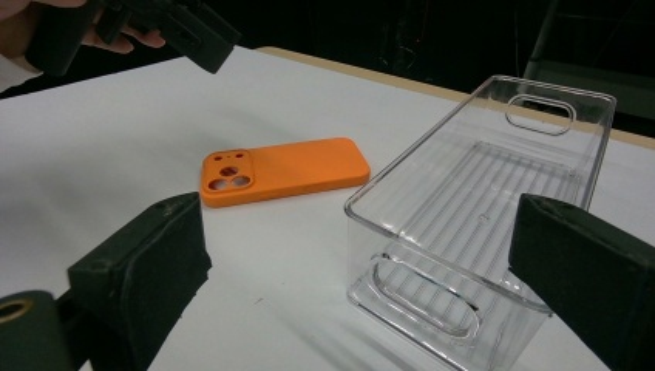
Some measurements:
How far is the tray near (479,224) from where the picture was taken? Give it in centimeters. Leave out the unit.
25.9
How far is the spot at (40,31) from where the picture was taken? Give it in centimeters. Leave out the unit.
23.0
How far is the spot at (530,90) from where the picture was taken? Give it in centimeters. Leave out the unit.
31.6
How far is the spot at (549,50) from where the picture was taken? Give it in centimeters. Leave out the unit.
147.9
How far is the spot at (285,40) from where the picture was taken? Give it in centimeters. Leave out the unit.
159.9
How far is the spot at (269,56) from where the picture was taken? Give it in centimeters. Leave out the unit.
63.3
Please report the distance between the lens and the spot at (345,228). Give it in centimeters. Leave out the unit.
26.2
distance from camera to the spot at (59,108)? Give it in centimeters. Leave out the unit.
45.2
